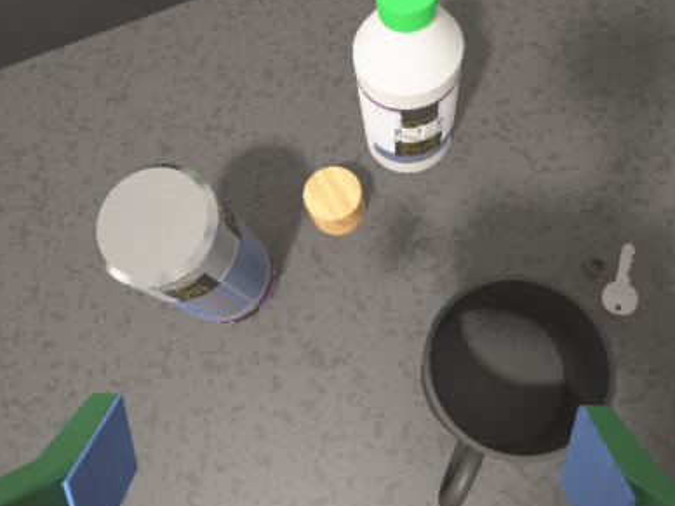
Checking: how far is the cylinder near [334, 200] from my camera right now? In meters, please. No need to be exact.
=> 0.35 m
Checking: how far is the can near [183, 246] from my camera right now? In meters, please. No need to be exact.
=> 0.26 m
Checking: how far is the mug near [512, 374] from my camera right now? In meters, please. No need to be exact.
=> 0.33 m
Checking: how far is the spot at [533, 197] from my camera right now? In meters, please. No need to be exact.
=> 0.37 m
Checking: how far is the key near [620, 287] from my camera right now? In meters, please. No need to be exact.
=> 0.34 m
Checking: how far is the bottle near [407, 70] from my camera right now? In meters, please. No need to be exact.
=> 0.28 m
